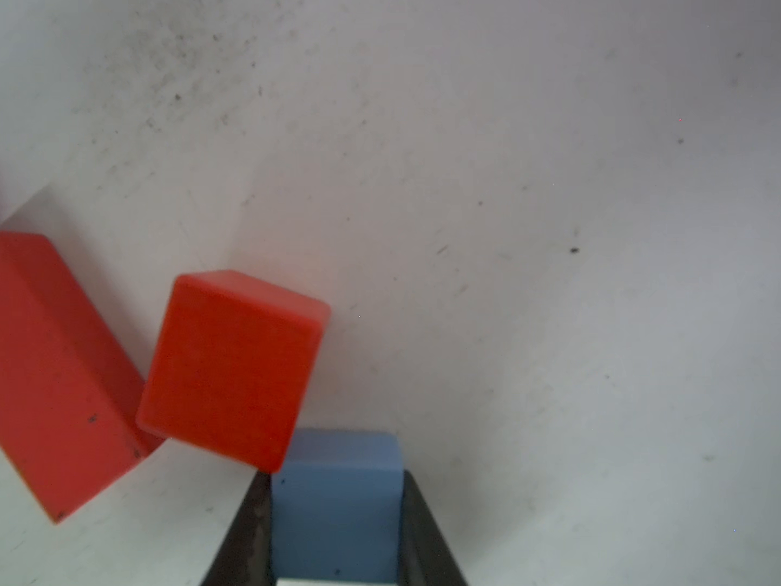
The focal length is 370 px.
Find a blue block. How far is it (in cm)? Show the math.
Pixel: (335, 466)
Opposite edges: (272, 503), (401, 509)
Span in pixels = √((401 - 272)² + (509 - 503)²) = 129 px
Actual span ≈ 2.8 cm
Distance from the camera = focal length × actual span / span in pixels = 370 × 2.8 / 129 = 8.0 cm
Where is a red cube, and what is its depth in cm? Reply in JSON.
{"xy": [236, 366], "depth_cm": 7.3}
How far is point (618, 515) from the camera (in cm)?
9.7
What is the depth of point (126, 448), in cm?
8.6
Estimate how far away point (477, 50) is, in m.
0.089
